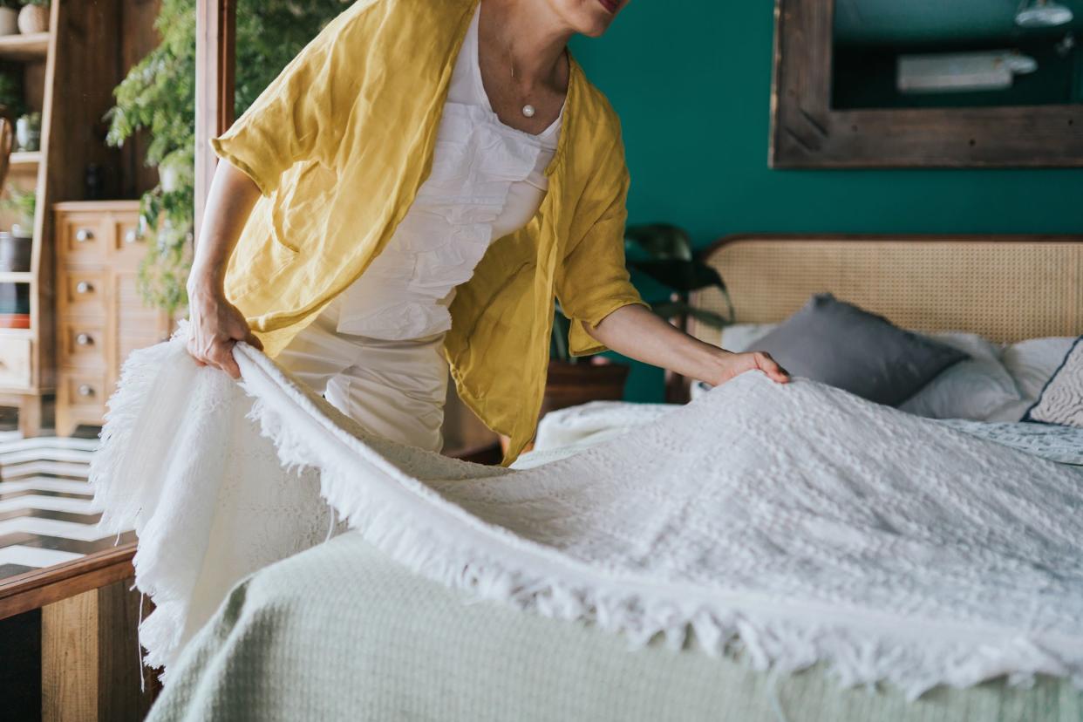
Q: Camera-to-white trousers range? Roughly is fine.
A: 213 centimetres
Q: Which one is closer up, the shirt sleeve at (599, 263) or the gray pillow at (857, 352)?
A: The shirt sleeve
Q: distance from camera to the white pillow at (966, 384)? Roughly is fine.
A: 305 centimetres
